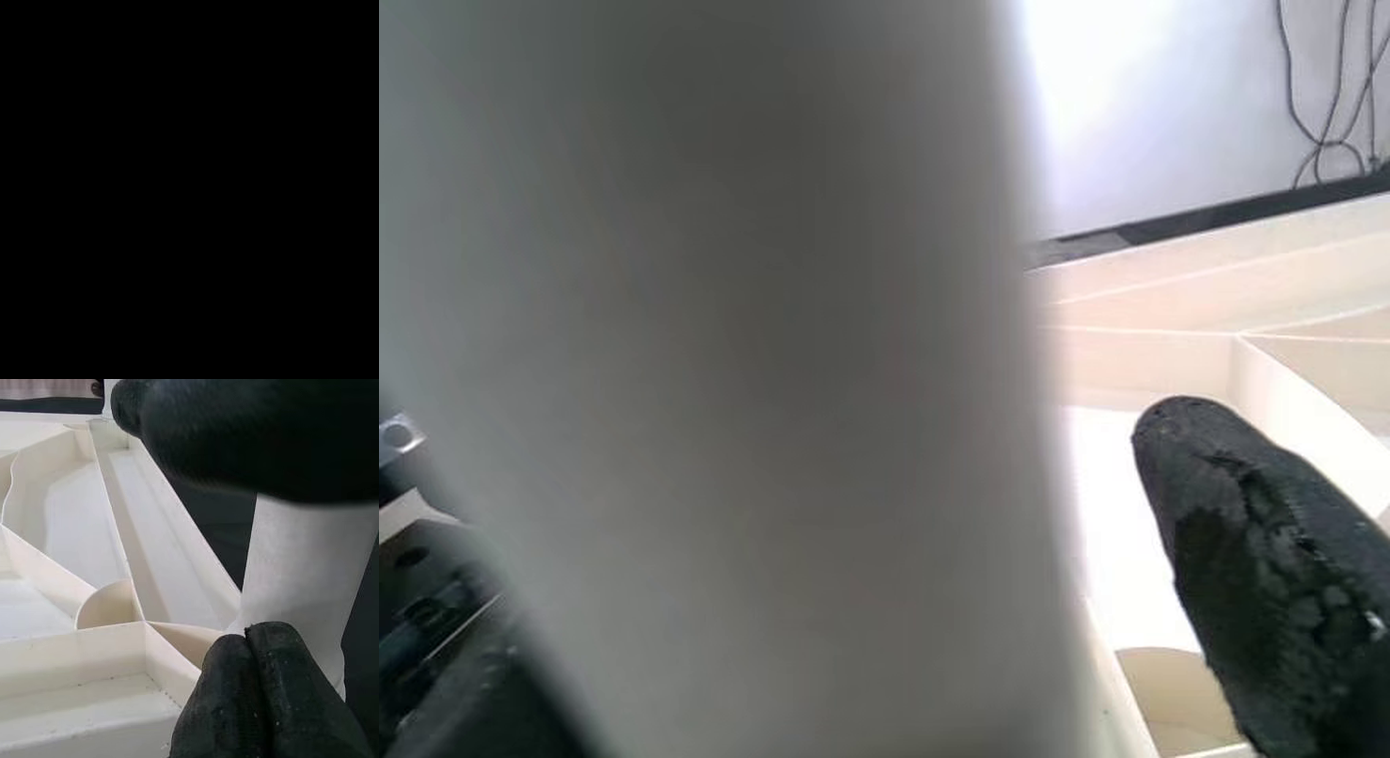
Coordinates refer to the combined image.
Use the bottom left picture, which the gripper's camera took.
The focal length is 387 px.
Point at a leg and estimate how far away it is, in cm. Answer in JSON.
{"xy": [306, 585], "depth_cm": 10.3}
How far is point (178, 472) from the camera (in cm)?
6.6
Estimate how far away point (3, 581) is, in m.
0.232
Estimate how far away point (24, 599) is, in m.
0.221
